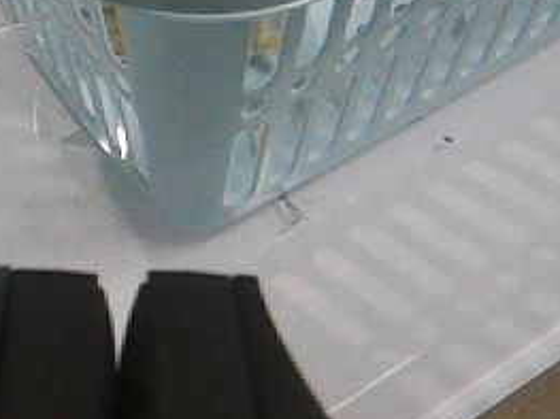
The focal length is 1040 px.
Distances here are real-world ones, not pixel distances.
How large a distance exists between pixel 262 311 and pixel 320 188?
326 millimetres

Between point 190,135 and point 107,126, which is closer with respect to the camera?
point 190,135

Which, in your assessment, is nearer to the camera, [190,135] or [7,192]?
[190,135]

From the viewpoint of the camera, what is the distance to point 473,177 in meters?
0.44

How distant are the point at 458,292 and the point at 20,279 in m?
0.32

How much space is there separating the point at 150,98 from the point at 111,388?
24.5 cm

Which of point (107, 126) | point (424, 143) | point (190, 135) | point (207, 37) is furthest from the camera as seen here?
point (424, 143)

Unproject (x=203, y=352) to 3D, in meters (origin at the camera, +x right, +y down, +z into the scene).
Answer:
(-0.007, 0.013, 0.099)

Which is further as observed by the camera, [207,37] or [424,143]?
[424,143]

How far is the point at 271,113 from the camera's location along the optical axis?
1.161 ft

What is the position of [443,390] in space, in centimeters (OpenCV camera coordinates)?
(5.7, 6.3, 39.4)

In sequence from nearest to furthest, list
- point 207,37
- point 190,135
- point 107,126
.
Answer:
point 207,37 < point 190,135 < point 107,126

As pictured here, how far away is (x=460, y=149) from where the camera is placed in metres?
0.45

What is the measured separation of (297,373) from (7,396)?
0.03 m

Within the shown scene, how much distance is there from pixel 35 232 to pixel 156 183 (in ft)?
0.21

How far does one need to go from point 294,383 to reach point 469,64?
35.9 cm

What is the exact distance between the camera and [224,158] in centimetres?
36.1

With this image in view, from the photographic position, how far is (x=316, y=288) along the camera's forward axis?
0.41m

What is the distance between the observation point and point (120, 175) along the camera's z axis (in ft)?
1.42

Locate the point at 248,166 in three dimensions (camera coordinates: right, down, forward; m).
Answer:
(-0.011, -0.015, 0.384)

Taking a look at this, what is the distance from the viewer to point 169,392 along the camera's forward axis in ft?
0.30

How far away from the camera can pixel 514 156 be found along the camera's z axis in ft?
1.48

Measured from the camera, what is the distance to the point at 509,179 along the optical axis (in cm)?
44.4
